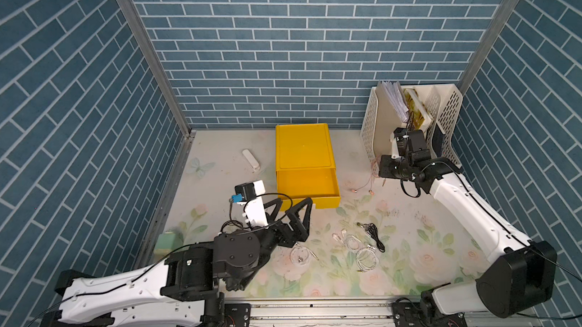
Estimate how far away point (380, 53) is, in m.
0.986
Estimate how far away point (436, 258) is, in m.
0.868
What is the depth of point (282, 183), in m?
0.856
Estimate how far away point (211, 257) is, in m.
0.463
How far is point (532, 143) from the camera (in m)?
0.760
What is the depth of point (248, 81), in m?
1.077
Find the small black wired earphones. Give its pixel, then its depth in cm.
(371, 228), 92.2 cm
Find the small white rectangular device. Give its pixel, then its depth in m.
(253, 161), 1.083 m
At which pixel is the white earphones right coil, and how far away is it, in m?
(367, 258), 0.858 m
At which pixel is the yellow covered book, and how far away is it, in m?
(419, 118), 0.912 m
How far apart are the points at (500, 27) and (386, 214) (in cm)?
74.0
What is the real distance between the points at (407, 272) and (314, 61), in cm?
80.0
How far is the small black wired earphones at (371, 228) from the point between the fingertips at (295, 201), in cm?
44.7
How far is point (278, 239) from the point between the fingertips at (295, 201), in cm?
10.4
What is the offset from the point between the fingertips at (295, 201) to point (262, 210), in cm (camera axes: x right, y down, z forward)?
-5.8, 0.1, -9.4
